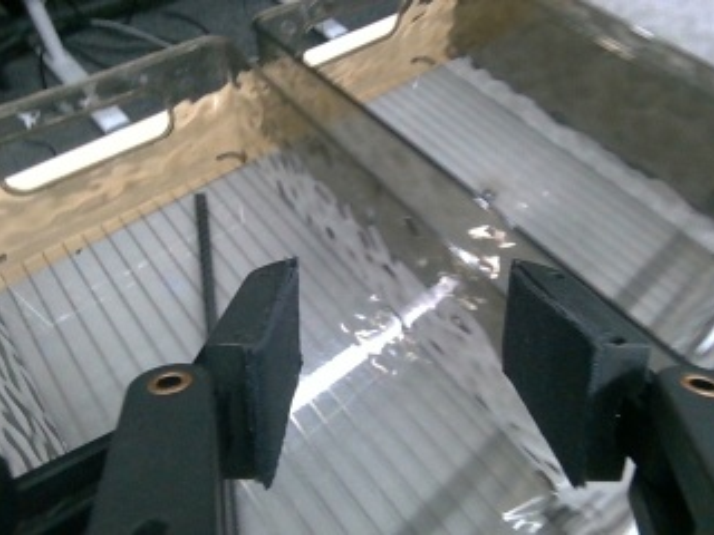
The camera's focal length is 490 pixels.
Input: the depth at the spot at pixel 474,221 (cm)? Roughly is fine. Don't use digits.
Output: Twenty centimetres
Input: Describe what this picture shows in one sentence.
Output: A black two-fingered gripper is held over a clear plastic bin with a ridged bottom and a thin dark stick in it, with another clear bin beside it.
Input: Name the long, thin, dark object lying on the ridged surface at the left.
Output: A black stick, possibly a chopstick
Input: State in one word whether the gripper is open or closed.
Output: Open
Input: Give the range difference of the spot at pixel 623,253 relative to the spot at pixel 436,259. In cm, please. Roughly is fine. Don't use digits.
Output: Nine centimetres
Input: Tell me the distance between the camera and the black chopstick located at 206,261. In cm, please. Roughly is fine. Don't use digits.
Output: Twenty-five centimetres
